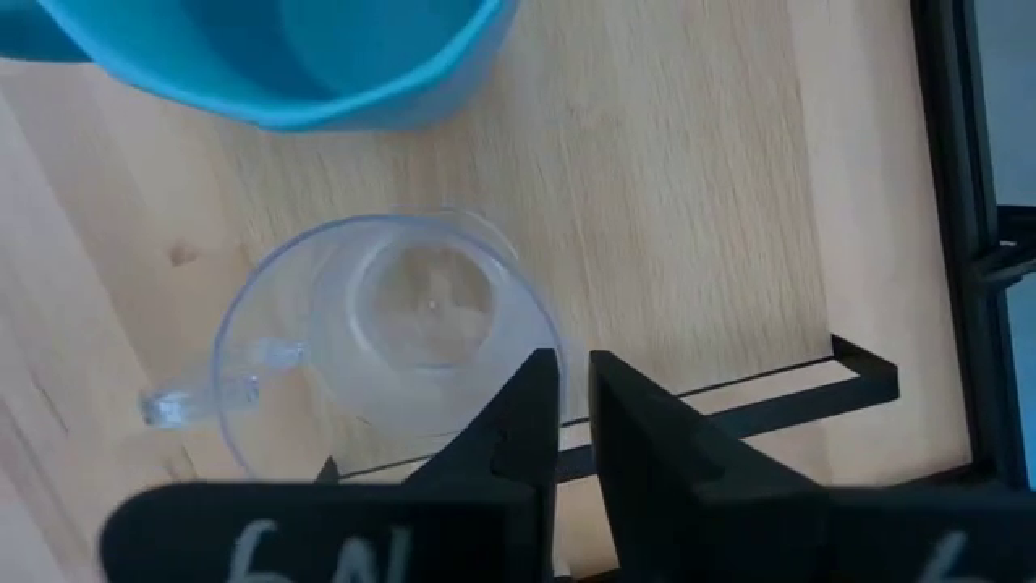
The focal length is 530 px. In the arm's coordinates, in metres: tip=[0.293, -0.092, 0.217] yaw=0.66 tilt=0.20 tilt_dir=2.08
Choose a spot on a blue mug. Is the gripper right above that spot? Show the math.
Blue mug: pixel (290, 57)
Where the gripper would land: (540, 308)
Gap right in the picture ~ -0.079 m
Gap up in the picture ~ 0.081 m
Picture right, in the arm's axes = (cos(yaw), sin(yaw)) = (cos(0.66), sin(0.66)) = (0.790, 0.613)
Picture up, in the arm's axes = (-sin(yaw), cos(yaw)) = (-0.613, 0.790)
Move = gap right * picture right + gap up * picture up = -0.079 * (0.790, 0.613) + 0.081 * (-0.613, 0.790) = (-0.112, 0.016) m
New position = tip + move = (0.293, -0.092) + (-0.112, 0.016) = (0.181, -0.076) m
Length of the move = sqrt((-0.112)**2 + 0.016**2) = 0.113 m
Lined up (within 0.02 m)? 0.113 >= 0.02, so no
